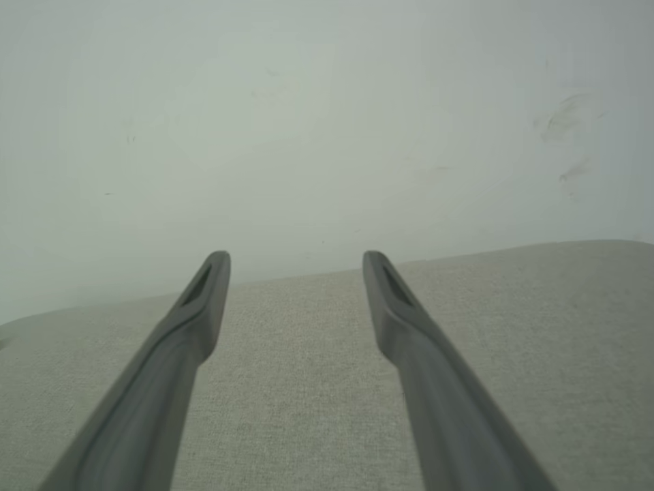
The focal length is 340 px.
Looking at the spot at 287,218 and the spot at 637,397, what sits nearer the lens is the spot at 637,397.
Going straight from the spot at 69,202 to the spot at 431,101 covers 75 cm.
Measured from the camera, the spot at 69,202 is 67 cm away.
